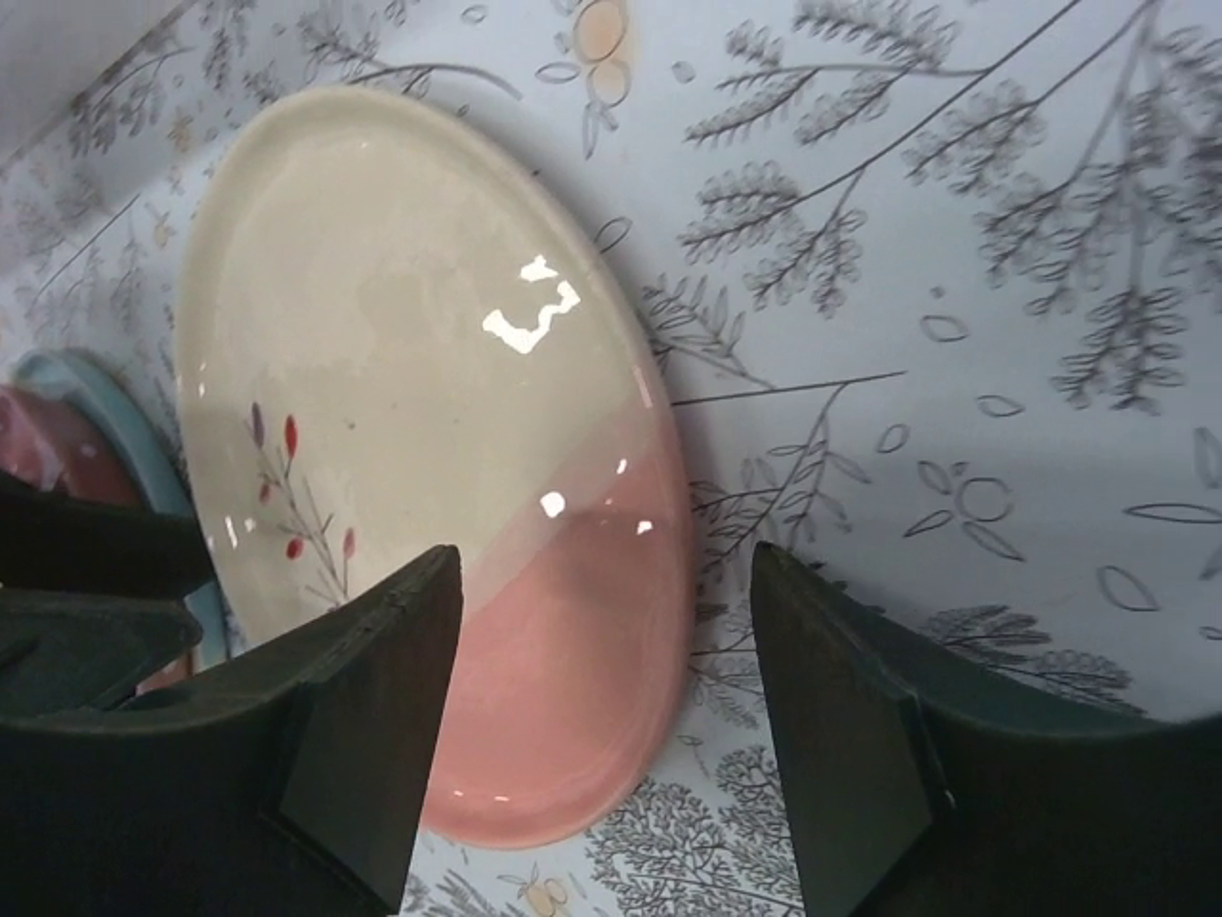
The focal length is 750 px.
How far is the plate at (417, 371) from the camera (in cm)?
19.4
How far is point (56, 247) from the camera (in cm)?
33.3
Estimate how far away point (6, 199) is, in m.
0.356
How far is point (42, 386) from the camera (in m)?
0.348
